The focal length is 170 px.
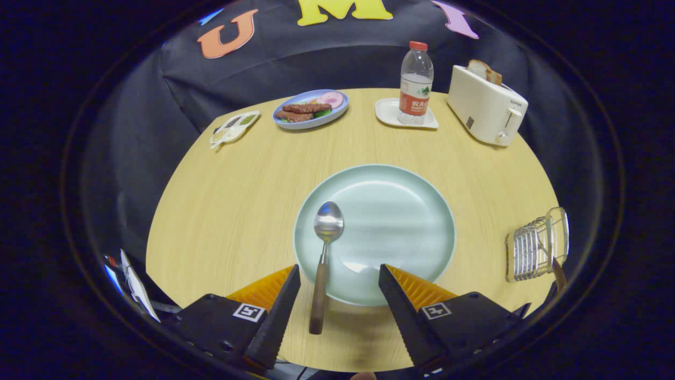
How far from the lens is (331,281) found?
18.2cm

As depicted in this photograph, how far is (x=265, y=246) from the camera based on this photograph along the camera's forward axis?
23.2cm

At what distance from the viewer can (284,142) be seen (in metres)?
0.369

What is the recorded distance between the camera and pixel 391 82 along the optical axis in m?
0.537

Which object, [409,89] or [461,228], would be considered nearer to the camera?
[461,228]

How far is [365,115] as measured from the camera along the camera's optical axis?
0.389 metres

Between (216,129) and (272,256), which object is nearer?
(272,256)

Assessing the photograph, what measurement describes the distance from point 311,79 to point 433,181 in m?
0.626

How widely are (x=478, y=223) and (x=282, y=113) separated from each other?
1.686 ft

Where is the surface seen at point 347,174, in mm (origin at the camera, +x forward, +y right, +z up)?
(253, 14, 26)

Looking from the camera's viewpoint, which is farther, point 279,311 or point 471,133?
point 471,133

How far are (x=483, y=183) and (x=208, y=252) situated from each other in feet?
1.728

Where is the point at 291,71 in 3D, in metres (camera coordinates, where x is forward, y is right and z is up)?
(0.510, -0.186, 0.540)

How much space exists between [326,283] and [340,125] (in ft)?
1.178

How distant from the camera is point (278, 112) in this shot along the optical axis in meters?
0.411

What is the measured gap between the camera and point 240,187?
1.010ft

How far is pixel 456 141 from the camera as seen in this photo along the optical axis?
30.3 centimetres

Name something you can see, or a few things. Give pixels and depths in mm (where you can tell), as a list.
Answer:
- wire cutlery holder (532,247)
- plate (400,212): 226 mm
- spoon (324,255): 196 mm
